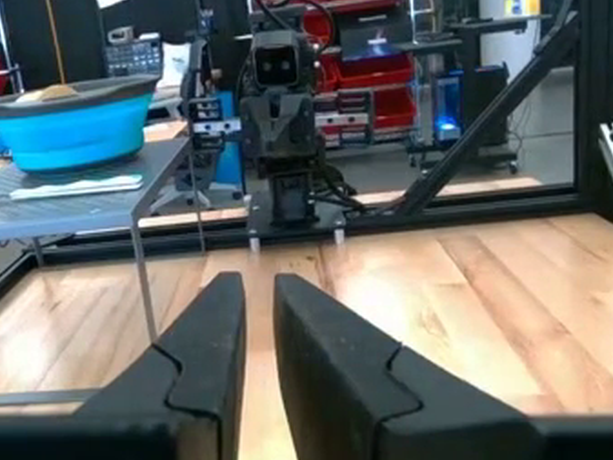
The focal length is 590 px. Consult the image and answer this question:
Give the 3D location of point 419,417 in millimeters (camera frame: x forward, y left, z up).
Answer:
(61, -11, -18)

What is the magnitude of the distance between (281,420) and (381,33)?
13.622 feet

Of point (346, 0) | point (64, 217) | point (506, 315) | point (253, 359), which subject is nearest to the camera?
point (64, 217)

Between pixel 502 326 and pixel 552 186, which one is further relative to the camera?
pixel 552 186

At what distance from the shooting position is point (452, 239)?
734 millimetres

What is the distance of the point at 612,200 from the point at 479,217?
0.147 metres

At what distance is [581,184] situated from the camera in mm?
768

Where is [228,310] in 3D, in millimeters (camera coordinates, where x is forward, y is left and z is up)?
(87, 12, -12)

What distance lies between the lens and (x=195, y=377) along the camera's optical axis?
6.6 centimetres

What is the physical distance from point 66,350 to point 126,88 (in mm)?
259

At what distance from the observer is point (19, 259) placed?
0.737 meters

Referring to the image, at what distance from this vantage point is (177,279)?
2.244 feet

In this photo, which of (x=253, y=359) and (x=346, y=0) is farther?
(x=346, y=0)

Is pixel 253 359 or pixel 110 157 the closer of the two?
pixel 253 359

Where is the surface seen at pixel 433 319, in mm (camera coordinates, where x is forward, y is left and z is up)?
(552, -109, -78)

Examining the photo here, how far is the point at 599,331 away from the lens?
51.1 centimetres

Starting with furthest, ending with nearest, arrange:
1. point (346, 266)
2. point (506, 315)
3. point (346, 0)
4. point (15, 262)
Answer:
point (346, 0), point (15, 262), point (346, 266), point (506, 315)

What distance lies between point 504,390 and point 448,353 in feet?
0.187

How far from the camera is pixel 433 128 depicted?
13.955ft

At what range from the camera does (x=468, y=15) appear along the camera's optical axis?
4167mm

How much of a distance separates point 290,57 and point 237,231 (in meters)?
0.269

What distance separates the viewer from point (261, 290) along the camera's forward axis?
639 millimetres
